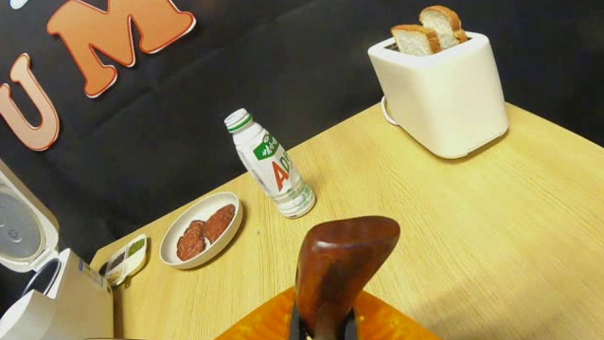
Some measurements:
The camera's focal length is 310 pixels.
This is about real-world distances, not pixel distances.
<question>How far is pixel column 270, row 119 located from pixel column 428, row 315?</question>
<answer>60.0 cm</answer>
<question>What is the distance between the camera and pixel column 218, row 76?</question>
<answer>64.2 cm.</answer>
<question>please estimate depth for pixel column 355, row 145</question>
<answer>Looks like 55.3 cm.</answer>
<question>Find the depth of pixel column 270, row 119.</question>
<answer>The depth is 71.8 cm.</answer>
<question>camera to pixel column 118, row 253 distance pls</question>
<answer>I'd estimate 66.7 cm.</answer>
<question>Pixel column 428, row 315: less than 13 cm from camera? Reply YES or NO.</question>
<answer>NO</answer>
